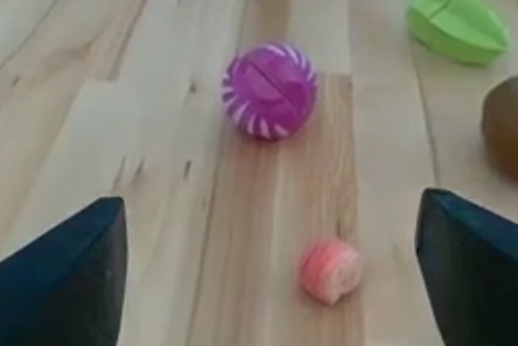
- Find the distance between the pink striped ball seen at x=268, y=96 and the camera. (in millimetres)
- Depth: 377 mm.
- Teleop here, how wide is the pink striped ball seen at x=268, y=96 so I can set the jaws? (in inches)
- 2.1 in, roughly.
